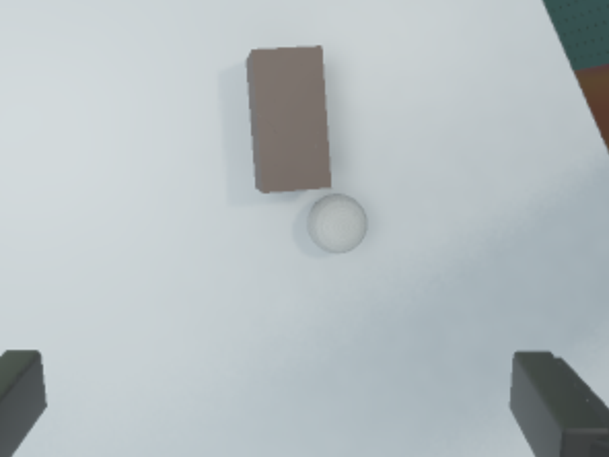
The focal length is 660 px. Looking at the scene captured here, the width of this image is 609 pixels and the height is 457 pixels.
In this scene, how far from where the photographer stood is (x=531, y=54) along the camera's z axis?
46.8 cm

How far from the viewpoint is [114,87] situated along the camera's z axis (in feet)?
1.400

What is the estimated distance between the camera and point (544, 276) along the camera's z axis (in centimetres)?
49.1

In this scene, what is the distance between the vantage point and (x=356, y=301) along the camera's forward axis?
0.471 m

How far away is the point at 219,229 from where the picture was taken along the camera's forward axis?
0.449 m

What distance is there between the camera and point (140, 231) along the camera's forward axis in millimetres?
441

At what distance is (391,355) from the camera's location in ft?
1.574

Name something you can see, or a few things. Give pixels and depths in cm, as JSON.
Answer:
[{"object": "block", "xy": [289, 118], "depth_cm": 39.5}, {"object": "ball", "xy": [336, 223], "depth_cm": 42.1}]
